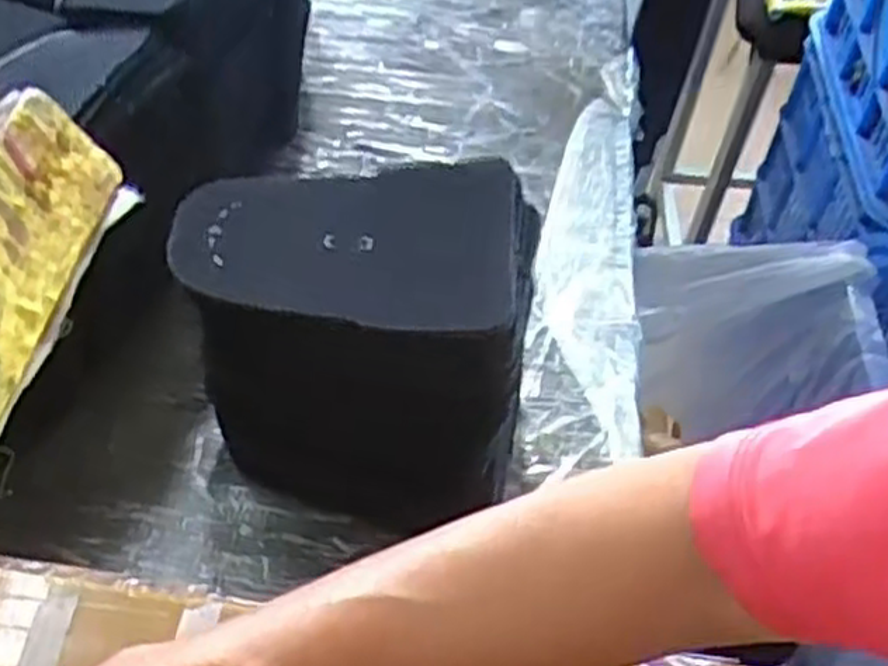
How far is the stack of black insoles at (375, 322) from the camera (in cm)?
46.2
